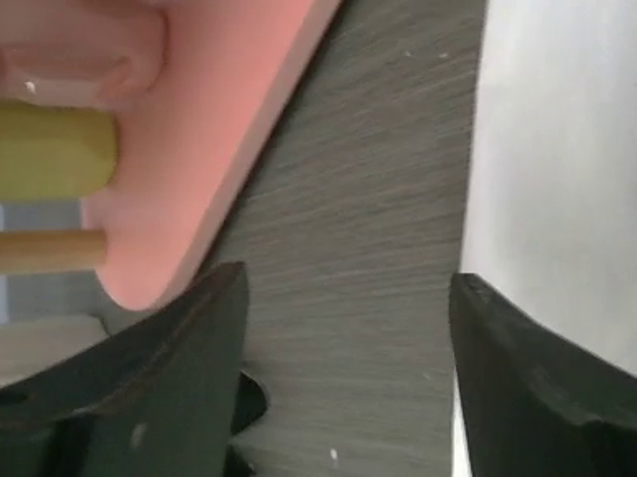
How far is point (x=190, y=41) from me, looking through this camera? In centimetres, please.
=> 37.7
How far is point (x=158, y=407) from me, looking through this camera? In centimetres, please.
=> 8.3
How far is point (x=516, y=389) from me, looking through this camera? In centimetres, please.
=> 8.3
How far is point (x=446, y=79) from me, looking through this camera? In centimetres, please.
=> 26.8
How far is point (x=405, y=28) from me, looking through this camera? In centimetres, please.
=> 28.5
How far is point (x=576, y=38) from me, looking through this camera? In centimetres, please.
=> 17.4
